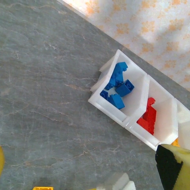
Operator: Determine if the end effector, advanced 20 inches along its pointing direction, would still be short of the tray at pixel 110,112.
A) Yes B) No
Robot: B
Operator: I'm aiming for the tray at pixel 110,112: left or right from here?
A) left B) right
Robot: B
